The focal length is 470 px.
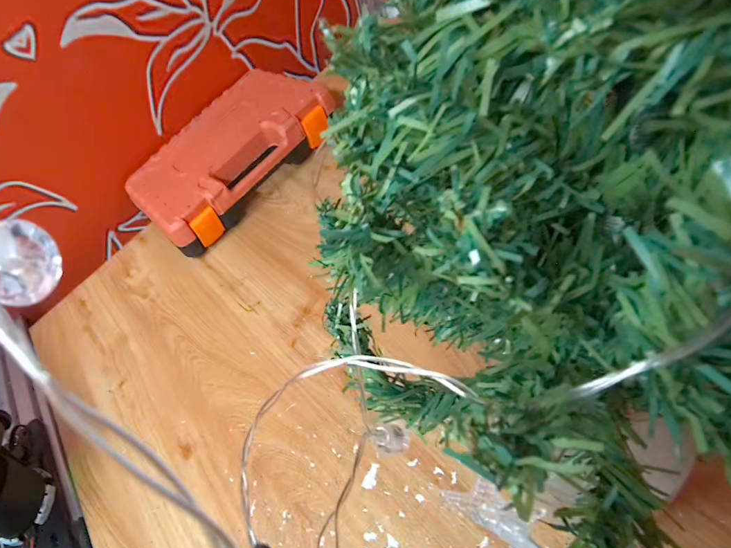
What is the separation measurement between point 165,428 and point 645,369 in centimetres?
41.5

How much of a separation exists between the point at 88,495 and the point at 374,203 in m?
0.426

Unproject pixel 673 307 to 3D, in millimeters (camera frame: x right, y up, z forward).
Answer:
(67, -8, 126)

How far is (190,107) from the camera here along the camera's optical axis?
67.5 cm

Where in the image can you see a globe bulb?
(10, 259)

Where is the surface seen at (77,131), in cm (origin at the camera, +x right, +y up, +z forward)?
(-38.9, 18.4, 57.0)

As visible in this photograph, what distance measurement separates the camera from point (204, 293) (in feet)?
1.730

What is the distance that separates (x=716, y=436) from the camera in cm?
14.3

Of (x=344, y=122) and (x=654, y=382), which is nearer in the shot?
(x=654, y=382)

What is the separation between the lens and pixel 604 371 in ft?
0.478

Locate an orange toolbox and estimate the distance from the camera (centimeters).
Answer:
(230,162), 58.1 centimeters

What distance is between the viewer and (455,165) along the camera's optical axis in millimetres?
148

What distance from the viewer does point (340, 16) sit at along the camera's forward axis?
31.65 inches

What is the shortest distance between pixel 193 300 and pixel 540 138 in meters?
0.455

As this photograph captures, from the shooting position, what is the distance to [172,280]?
1.819ft

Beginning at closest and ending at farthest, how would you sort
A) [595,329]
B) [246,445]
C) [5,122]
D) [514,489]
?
[514,489], [595,329], [246,445], [5,122]

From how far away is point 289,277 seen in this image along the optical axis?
508 mm

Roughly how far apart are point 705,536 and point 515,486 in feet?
0.847

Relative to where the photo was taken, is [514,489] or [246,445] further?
[246,445]
